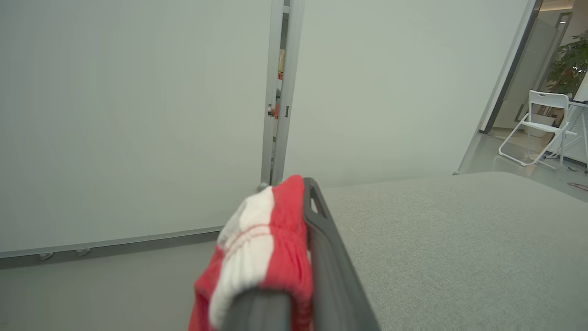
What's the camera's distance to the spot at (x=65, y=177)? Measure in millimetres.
556
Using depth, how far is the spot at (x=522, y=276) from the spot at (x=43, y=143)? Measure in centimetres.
99.3
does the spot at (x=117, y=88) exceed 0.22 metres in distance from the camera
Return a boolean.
true
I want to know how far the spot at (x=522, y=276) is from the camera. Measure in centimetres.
32.9
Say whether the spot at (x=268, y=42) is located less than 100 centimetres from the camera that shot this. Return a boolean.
true
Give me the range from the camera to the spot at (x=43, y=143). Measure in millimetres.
511
